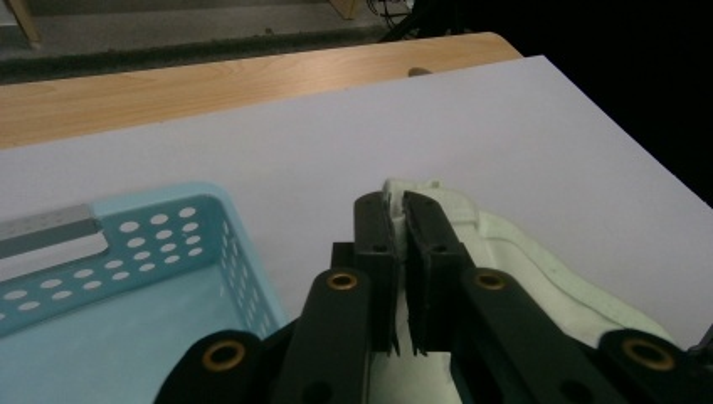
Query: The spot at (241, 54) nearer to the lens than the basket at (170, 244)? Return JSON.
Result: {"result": false}
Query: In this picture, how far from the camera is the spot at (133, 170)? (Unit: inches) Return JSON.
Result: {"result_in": 11.6}
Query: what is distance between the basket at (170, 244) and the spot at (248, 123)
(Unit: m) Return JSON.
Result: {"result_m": 0.163}
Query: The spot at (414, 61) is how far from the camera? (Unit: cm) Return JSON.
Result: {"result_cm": 53.3}
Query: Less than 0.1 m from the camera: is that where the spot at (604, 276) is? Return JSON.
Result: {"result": false}
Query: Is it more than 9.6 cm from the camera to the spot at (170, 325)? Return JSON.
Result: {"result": true}
